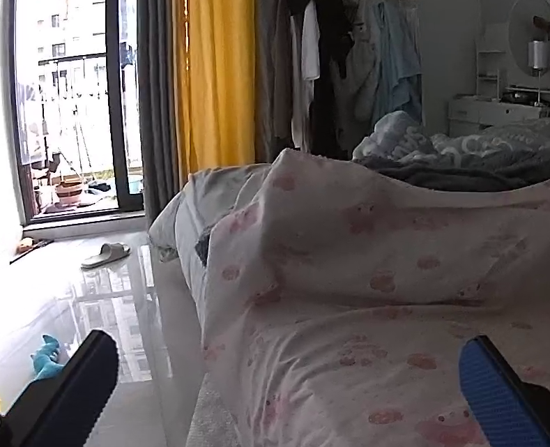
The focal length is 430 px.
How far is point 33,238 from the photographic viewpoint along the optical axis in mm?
2151

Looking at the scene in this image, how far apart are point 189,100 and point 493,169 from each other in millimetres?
1659

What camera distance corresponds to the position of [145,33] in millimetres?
1850

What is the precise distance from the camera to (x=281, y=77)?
2.017 metres

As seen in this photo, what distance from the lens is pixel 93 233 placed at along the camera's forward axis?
2.240 meters

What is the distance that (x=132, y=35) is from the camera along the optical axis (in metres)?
2.153

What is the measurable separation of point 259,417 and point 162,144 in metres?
1.755

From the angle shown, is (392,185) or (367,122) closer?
(392,185)

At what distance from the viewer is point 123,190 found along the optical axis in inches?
93.66

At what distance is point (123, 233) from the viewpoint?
2236 mm

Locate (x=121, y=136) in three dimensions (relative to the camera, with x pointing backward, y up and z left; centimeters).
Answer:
(-228.9, 49.0, 87.0)

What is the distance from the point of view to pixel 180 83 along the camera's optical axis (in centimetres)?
197.7

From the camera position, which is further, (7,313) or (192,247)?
(7,313)

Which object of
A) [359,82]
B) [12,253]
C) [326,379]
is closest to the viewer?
[326,379]

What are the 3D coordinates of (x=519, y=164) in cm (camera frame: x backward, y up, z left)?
(-64.9, 10.1, -42.1)

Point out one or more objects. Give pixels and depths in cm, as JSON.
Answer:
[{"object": "slipper", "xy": [104, 252], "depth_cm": 189.7}, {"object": "pink blanket", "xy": [463, 312], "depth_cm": 49.4}]

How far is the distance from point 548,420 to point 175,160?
6.864 feet

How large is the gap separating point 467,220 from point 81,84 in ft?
9.110
